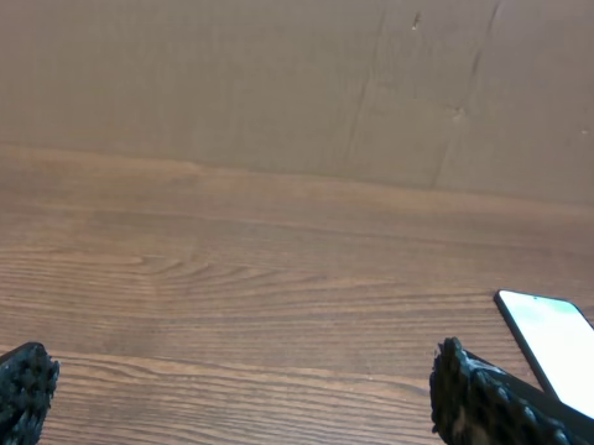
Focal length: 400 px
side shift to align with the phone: Right by 0.268 m
